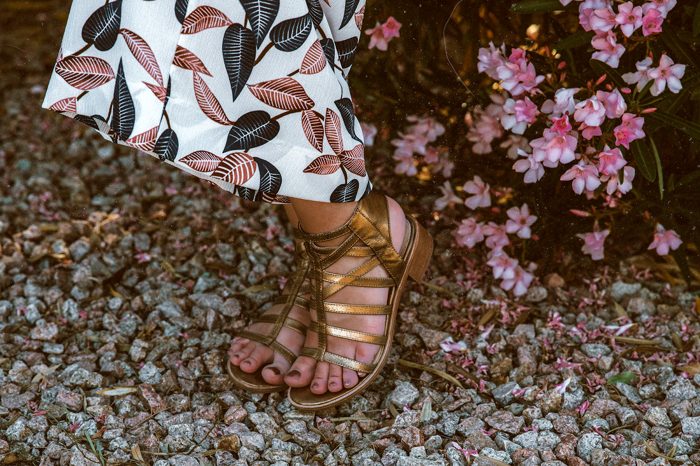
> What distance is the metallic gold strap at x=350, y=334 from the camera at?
approx. 77.0 cm
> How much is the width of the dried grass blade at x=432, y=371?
approx. 0.5 cm
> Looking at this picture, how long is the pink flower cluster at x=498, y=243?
approx. 14.1 cm
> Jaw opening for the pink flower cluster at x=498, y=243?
approx. 8.3 cm
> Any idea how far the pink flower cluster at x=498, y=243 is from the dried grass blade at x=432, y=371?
approx. 17.4 cm
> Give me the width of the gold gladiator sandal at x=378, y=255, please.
approx. 9.1 cm
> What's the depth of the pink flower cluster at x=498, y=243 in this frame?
approx. 87.0 cm
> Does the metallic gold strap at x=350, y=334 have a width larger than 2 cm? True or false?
false
